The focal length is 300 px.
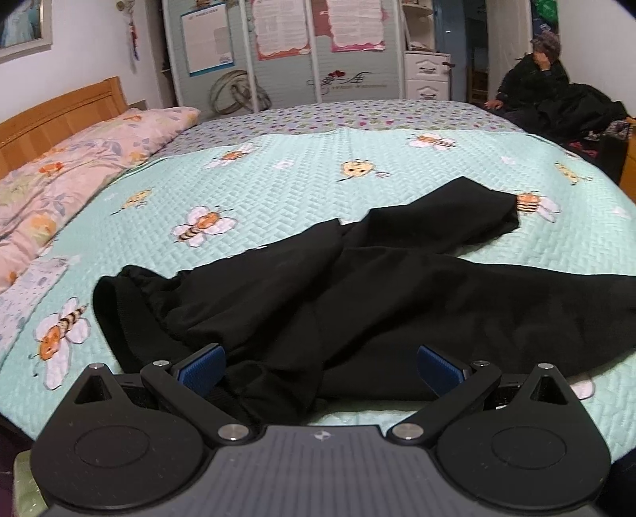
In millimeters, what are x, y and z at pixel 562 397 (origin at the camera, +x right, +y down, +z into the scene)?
(76, 40, 66)

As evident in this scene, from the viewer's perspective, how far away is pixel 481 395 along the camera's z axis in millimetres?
77

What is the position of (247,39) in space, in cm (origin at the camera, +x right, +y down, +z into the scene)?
(-66.8, -205.5, 196.5)

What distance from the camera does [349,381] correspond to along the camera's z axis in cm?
22.2

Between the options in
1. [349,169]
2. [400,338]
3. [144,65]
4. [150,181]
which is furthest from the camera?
[144,65]

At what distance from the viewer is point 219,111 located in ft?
7.850

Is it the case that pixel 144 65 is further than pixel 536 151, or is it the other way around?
pixel 144 65

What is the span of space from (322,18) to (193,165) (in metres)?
2.121

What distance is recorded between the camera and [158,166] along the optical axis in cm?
92.1

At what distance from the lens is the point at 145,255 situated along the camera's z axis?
0.456 metres

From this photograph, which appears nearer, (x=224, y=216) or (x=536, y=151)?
(x=224, y=216)

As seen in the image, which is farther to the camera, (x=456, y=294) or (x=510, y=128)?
(x=510, y=128)

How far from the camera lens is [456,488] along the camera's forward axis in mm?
42

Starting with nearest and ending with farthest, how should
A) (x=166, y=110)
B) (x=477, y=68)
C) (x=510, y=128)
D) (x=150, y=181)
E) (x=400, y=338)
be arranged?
(x=400, y=338)
(x=150, y=181)
(x=510, y=128)
(x=166, y=110)
(x=477, y=68)

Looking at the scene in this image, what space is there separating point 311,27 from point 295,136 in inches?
74.86

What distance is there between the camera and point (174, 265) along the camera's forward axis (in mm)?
421

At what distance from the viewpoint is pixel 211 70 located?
213.4 cm

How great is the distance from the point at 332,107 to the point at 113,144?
1094 millimetres

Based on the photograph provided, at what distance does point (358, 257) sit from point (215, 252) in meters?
0.245

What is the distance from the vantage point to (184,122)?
1.456 metres

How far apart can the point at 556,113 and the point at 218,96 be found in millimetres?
2746

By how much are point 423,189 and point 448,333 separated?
0.371 m

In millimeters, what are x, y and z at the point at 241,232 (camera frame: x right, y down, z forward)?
(-134, -67, 474)
